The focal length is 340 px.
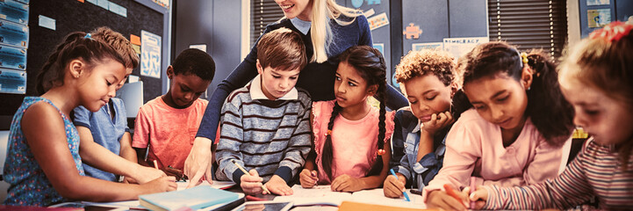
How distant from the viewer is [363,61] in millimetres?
1079

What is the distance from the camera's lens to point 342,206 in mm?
717

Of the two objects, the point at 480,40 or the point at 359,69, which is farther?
the point at 480,40

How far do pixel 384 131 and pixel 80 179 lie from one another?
819mm

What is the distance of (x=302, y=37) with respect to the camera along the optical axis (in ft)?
3.98

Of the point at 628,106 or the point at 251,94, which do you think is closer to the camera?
the point at 628,106

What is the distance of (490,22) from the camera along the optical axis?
2.93 metres

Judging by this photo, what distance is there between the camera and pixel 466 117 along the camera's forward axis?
855 millimetres

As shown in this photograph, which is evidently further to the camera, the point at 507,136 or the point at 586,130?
the point at 507,136

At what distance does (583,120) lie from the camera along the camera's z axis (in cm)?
60

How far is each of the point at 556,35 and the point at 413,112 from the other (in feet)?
8.64

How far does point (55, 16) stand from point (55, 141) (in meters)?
1.30

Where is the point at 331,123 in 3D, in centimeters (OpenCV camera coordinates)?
(5, 6, 113)

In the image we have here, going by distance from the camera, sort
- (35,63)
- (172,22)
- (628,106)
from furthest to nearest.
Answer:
(172,22) > (35,63) > (628,106)

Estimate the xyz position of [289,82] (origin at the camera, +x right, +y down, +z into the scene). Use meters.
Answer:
(-0.09, -0.08, 1.12)

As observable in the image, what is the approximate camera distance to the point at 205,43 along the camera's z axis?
125 inches

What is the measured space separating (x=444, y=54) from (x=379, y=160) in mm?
380

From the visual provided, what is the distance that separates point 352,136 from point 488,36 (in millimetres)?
2284

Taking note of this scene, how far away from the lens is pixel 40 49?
5.41 ft

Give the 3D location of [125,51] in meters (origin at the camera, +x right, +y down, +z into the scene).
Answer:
(-0.64, -0.18, 1.16)

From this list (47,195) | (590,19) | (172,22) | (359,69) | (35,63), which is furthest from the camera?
(172,22)

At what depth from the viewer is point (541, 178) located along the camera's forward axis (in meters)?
0.77

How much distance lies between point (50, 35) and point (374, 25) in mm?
2234
